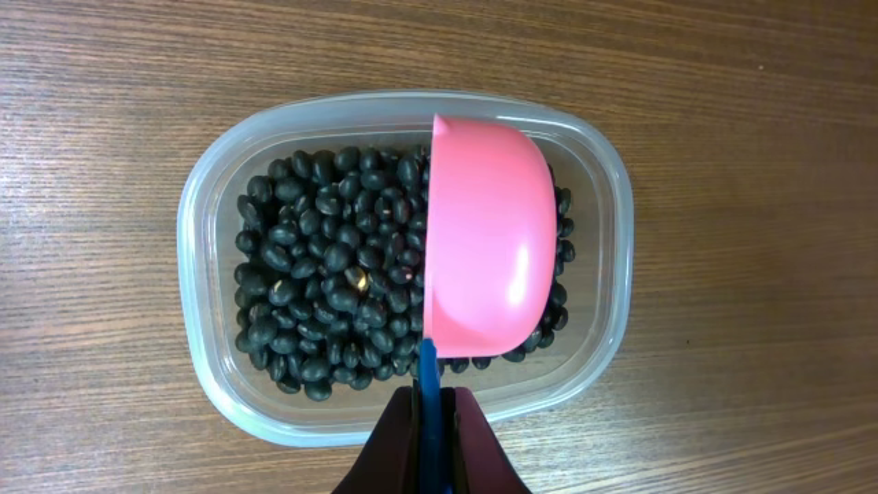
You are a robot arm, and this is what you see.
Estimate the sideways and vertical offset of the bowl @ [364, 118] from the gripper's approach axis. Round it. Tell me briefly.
You'd move 2 centimeters left and 5 centimeters up.
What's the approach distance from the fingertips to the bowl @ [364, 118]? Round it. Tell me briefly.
I'd say 7 centimeters.
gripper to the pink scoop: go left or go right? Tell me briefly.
Going by the photo, right.
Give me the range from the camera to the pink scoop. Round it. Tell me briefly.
About 12 centimeters from the camera.
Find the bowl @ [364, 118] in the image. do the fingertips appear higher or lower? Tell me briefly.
The fingertips are lower in the image.
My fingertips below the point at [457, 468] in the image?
No.
